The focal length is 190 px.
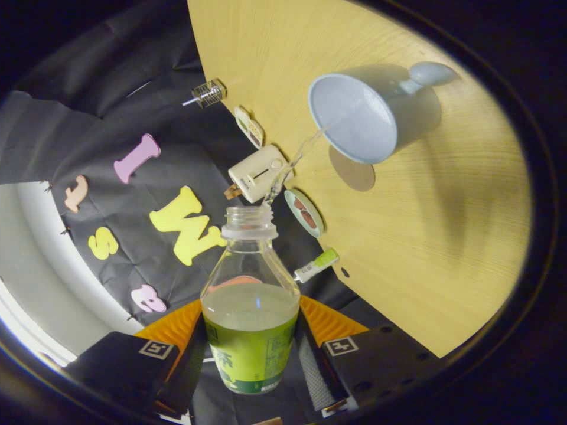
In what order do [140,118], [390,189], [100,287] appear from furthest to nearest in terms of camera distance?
1. [100,287]
2. [140,118]
3. [390,189]

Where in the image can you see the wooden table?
(435, 236)

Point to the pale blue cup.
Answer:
[359, 118]

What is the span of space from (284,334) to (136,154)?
1015mm

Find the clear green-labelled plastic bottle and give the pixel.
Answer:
(250, 307)

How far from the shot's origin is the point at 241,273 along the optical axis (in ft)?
0.32

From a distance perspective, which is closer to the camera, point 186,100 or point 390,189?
point 390,189

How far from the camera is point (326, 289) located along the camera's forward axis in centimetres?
93.5

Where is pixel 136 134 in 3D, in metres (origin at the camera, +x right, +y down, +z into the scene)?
(-0.707, -0.462, 0.654)

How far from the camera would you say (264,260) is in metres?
0.10

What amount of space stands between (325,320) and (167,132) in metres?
0.96

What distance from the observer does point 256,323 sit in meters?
0.09

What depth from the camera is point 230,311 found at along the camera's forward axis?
86 millimetres

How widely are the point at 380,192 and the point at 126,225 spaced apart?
1.10 meters

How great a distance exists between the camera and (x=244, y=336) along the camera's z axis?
0.08 meters

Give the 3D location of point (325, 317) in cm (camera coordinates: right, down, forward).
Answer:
(2.9, 7.3, 9.8)

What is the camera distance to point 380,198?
309mm

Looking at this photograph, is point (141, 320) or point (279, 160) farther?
point (141, 320)

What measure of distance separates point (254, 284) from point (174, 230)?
2.864 feet

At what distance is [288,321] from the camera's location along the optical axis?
95 millimetres
